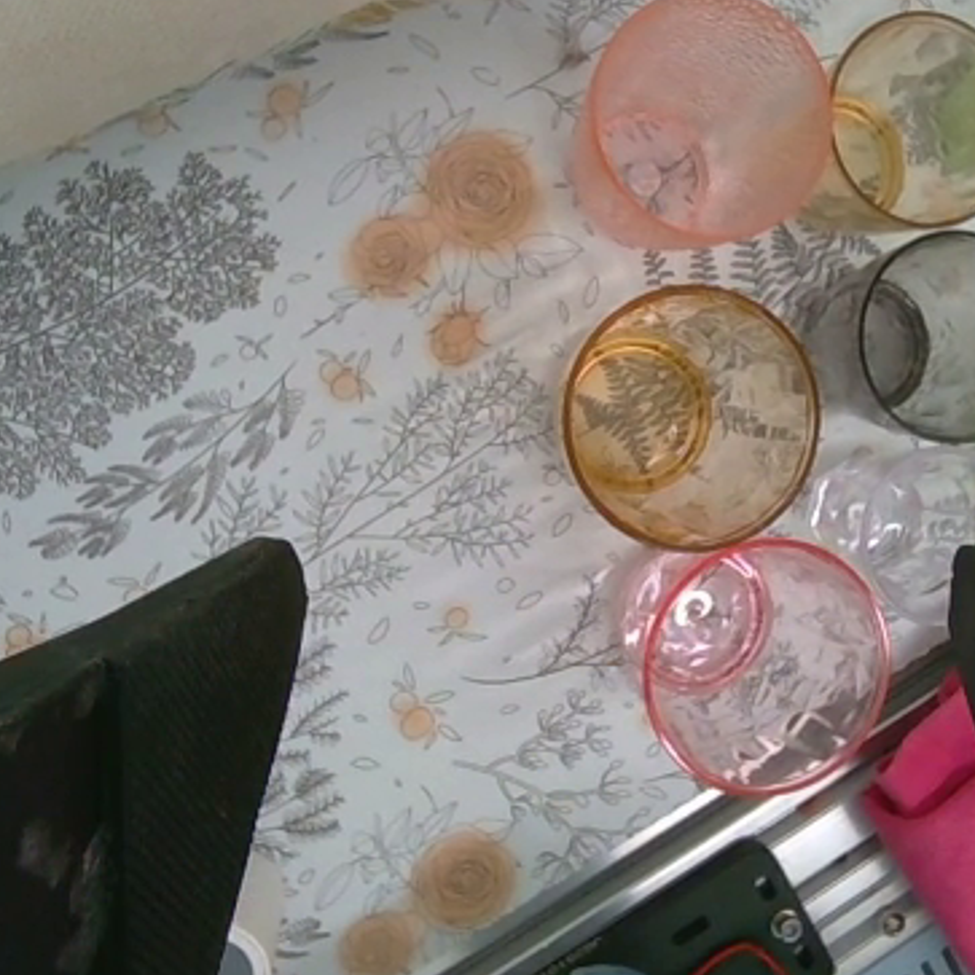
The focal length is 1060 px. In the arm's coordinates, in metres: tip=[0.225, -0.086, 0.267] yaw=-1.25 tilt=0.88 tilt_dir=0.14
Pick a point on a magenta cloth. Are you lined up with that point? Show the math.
Magenta cloth: at (930, 804)
Going straight down, the gripper lands at: (490, 474)
Offset right in the picture ≈ 0.172 m
Offset up in the picture ≈ -0.133 m
Picture right, in the arm's axes = (cos(yaw), sin(yaw)) = (cos(-1.25), sin(-1.25)) = (0.315, -0.949)
Picture up, in the arm's axes = (-sin(yaw), cos(yaw)) = (0.949, 0.315)
Move = offset right · picture right + offset up · picture up = 0.172 · (0.315, -0.949) + (-0.133) · (0.949, 0.315) = (-0.072, -0.205) m
Goal = tip + move = (0.225, -0.086) + (-0.072, -0.205) = (0.153, -0.291) m
Length of the move = √((-0.072)² + (-0.205)²) = 0.217 m
Lined up (within 0.02 m)? 0.217 ≥ 0.02, so no
